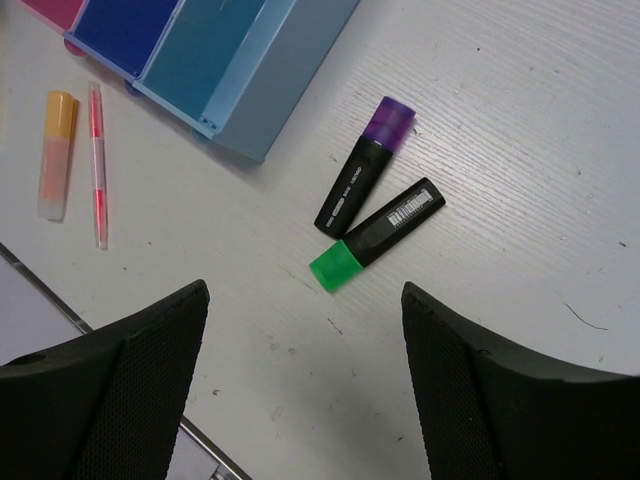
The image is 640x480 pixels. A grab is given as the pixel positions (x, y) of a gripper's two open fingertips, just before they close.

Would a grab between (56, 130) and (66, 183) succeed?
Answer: No

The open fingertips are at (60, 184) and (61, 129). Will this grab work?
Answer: No

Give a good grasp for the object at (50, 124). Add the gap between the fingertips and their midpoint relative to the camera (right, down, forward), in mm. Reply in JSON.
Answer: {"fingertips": [[40, 148], [83, 160]], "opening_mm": 56, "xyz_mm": [-246, -87, 368]}

